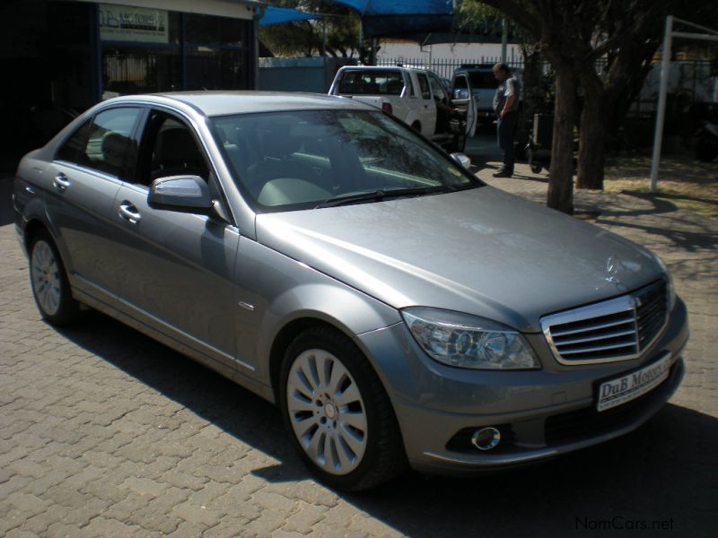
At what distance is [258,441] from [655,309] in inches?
80.3

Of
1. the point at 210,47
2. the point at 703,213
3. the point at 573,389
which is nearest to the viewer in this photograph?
the point at 573,389

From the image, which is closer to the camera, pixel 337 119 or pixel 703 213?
pixel 337 119

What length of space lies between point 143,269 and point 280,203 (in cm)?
102

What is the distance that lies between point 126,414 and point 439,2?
750 inches

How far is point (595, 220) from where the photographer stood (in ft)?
32.0

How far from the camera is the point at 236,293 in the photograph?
408 cm

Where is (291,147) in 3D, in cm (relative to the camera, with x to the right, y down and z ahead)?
(-38, -68, 467)

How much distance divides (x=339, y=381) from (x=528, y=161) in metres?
13.5

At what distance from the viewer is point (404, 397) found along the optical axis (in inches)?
130

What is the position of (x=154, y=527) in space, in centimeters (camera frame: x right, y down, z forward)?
(-85, 108, 349)

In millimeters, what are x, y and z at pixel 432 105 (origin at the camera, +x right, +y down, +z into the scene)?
(1522, -3409, 17438)

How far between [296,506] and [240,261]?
1.19m

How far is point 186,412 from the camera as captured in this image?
4.63 metres

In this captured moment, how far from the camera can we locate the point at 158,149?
507cm

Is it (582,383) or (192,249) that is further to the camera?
(192,249)

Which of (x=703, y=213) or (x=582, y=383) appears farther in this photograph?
(x=703, y=213)

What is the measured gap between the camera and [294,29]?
33625 millimetres

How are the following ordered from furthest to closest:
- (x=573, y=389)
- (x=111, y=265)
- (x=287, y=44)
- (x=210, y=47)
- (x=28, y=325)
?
(x=287, y=44)
(x=210, y=47)
(x=28, y=325)
(x=111, y=265)
(x=573, y=389)

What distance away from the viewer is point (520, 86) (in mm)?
14148

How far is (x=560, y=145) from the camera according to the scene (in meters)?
9.51

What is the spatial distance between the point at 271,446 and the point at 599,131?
899 cm

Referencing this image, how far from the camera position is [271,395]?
4.04 m
